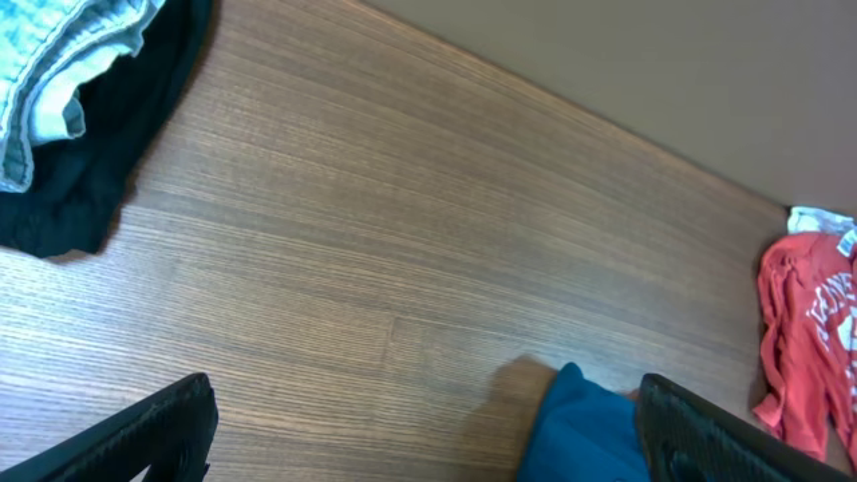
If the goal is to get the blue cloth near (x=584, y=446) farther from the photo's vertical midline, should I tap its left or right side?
Left

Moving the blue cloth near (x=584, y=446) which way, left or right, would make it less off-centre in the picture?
Left

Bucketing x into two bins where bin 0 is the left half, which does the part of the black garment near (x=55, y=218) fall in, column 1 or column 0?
Column 0

